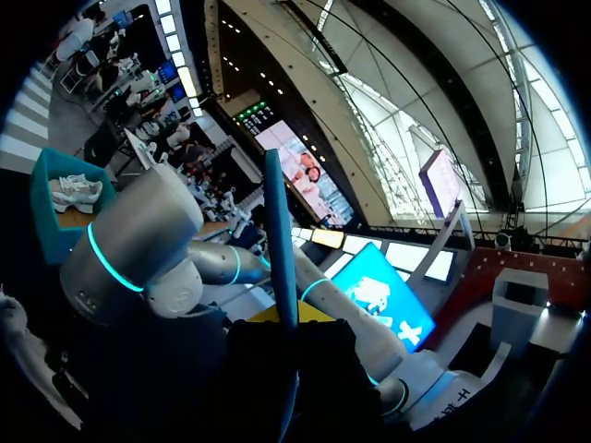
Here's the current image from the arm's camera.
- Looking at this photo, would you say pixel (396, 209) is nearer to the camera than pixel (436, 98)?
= No
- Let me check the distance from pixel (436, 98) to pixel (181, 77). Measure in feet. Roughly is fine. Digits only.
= 25
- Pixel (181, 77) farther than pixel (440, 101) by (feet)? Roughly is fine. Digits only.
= 7
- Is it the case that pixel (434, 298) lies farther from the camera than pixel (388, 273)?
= Yes
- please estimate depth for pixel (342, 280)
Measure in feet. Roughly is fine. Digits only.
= 4
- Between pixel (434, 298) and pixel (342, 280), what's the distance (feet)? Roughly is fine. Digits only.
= 6
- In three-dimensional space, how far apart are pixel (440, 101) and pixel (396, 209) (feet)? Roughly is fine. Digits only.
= 12
